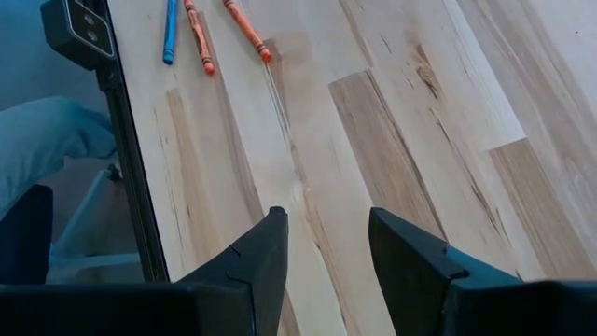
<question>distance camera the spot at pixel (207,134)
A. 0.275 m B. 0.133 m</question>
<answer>A</answer>
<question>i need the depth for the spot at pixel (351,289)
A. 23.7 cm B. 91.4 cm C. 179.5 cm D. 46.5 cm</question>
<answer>A</answer>
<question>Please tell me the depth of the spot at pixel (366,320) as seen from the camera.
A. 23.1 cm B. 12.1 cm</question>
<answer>A</answer>
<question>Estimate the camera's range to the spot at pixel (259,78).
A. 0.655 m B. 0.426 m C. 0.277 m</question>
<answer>C</answer>
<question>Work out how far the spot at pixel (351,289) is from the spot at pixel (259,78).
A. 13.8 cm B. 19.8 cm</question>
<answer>B</answer>
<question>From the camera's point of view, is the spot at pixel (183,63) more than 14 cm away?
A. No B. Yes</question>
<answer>B</answer>
